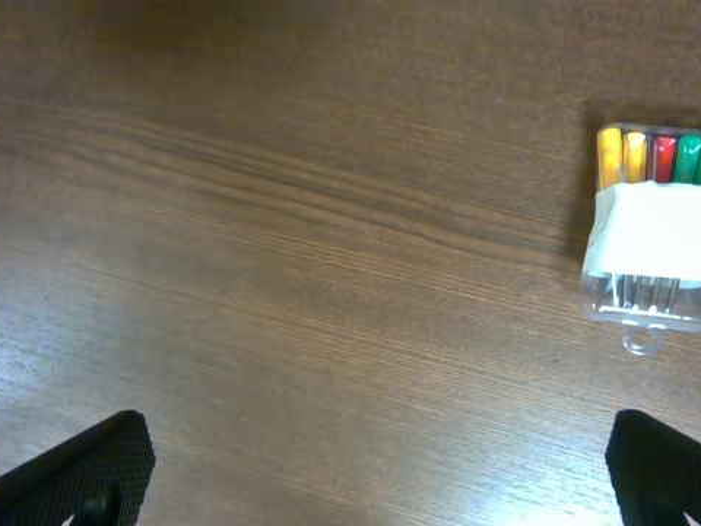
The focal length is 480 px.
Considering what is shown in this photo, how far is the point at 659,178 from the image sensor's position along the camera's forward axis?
0.843ft

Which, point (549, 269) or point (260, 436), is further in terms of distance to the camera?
point (260, 436)

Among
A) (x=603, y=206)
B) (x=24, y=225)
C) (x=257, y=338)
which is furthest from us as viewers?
(x=24, y=225)

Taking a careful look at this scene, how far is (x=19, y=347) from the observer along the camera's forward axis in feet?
1.127

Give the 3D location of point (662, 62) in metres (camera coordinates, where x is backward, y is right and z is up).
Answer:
(-0.272, 0.186, 0.120)

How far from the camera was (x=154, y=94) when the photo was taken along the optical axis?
0.321 meters

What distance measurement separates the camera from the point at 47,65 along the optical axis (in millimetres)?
332

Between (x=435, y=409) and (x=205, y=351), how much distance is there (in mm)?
157

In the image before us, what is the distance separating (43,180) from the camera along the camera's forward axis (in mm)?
336

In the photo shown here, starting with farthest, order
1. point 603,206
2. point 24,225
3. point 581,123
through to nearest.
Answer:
point 24,225
point 581,123
point 603,206

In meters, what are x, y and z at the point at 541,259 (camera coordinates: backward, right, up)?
(-0.286, 0.117, 0.002)

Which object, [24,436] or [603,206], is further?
[24,436]

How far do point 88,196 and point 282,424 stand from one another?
204 millimetres

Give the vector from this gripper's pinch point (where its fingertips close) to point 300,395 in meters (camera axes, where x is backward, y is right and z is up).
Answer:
(-0.219, -0.037, -0.052)

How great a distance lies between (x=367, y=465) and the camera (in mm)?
309

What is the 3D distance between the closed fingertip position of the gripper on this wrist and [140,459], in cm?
4.6

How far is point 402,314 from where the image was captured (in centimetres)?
30.1

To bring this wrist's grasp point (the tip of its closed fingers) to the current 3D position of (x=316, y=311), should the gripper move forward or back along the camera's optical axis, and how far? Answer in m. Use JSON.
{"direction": "forward", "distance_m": 0.215}

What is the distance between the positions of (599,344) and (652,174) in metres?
0.104

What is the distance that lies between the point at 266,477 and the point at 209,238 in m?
0.164

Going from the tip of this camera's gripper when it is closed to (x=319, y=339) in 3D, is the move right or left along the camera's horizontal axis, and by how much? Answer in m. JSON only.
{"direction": "left", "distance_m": 0.024}

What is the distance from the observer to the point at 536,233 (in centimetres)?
28.6

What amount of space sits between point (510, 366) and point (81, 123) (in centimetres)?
32.8

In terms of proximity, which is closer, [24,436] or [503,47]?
[503,47]

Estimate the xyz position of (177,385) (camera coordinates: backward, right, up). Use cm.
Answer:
(-32.6, -11.7, -8.3)

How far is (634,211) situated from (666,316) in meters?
0.061

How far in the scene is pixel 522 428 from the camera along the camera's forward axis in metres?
0.292
